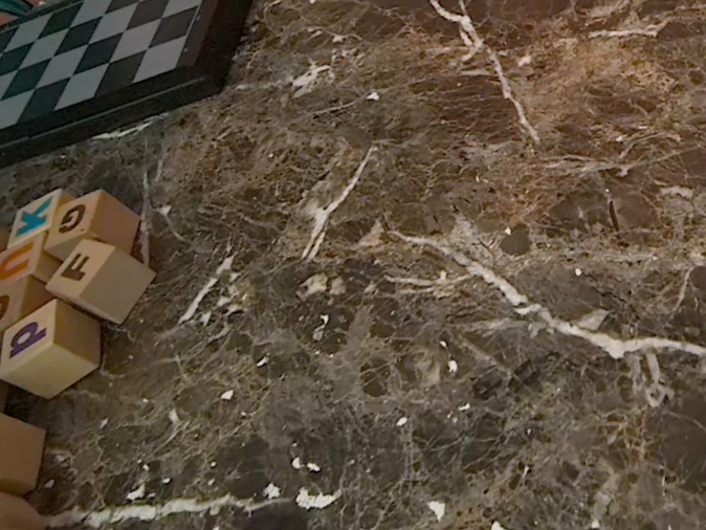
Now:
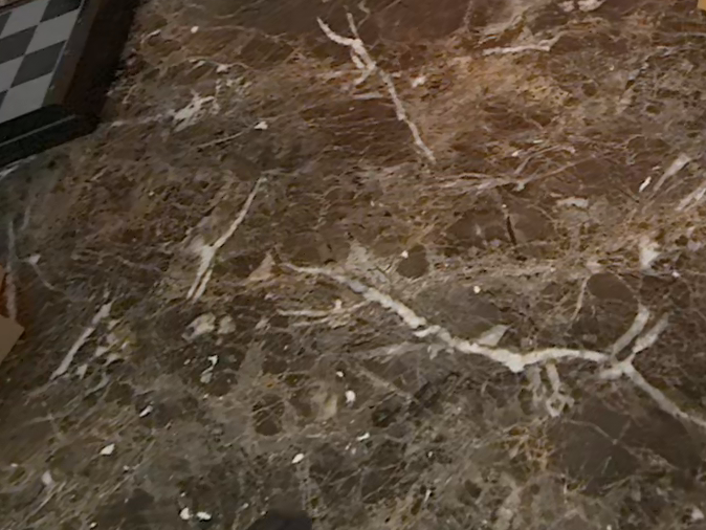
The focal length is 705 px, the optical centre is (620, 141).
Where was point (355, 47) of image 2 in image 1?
[463, 24]
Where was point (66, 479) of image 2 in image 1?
[190, 418]
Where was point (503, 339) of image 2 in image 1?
[603, 324]
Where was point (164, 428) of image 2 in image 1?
[279, 380]
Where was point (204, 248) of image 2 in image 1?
[318, 211]
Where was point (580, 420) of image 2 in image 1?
[680, 413]
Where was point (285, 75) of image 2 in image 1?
[396, 49]
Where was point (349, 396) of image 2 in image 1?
[451, 366]
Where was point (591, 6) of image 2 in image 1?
out of view
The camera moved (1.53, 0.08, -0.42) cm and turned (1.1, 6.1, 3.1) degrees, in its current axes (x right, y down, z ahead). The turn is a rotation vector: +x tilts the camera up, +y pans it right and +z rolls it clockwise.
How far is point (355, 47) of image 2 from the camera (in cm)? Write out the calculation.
In image 1: (463, 24)
Lens distortion: small, but non-square pixels can throw off triangulation
Estimated depth ≈ 45.6 cm
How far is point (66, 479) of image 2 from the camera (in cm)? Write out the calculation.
In image 1: (190, 418)
Lens distortion: small, but non-square pixels can throw off triangulation
Estimated depth ≈ 31.8 cm
